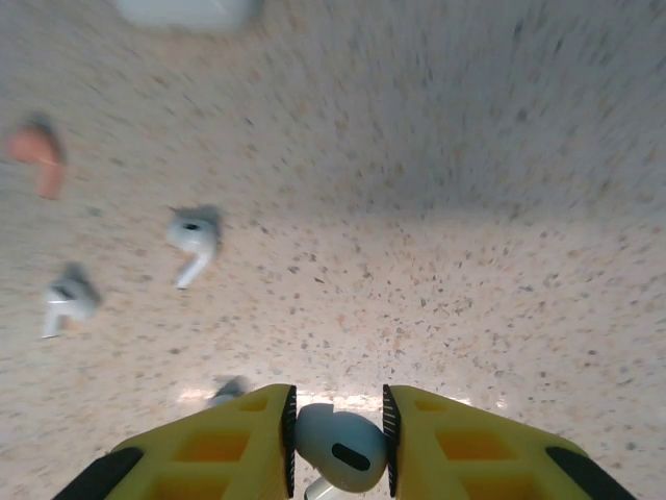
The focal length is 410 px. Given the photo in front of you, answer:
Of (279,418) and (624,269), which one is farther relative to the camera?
(624,269)

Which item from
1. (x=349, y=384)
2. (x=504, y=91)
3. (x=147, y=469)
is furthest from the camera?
(x=349, y=384)

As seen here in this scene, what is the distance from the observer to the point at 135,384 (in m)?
0.20

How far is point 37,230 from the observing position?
0.19 meters

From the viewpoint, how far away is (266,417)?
0.07m

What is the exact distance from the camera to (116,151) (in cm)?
18.2

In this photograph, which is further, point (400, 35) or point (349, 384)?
point (349, 384)

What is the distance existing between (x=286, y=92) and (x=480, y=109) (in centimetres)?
7.8

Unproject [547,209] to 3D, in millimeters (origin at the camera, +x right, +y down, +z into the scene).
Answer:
(85, -18, 160)

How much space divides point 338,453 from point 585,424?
0.14 meters

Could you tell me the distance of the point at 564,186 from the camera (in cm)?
15.8

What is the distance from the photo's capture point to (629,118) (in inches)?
5.99

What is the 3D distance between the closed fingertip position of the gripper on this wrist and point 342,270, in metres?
0.09

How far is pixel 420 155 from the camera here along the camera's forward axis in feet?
0.54

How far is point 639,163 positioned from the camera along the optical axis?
154mm

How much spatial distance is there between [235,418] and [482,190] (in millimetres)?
130

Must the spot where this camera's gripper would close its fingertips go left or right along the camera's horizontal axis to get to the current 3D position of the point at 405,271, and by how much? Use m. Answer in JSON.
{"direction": "right", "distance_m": 0.028}

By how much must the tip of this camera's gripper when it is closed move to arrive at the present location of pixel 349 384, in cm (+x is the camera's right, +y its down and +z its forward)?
(0.5, 2.4, 8.9)

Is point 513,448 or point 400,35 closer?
point 513,448

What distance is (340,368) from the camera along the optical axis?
7.13 inches

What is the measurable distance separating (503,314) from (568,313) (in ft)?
0.09

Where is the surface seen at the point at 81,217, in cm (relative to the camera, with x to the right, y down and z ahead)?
(-11.8, -1.7, 18.8)

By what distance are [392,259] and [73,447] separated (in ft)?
0.62

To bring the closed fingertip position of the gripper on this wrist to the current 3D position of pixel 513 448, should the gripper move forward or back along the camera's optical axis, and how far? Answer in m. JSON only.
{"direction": "back", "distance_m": 0.031}

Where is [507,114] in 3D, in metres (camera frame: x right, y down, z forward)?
(0.067, -0.055, 0.158)

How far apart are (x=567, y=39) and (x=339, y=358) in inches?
6.13

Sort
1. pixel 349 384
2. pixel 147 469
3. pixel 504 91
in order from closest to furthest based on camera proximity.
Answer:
pixel 147 469 < pixel 504 91 < pixel 349 384
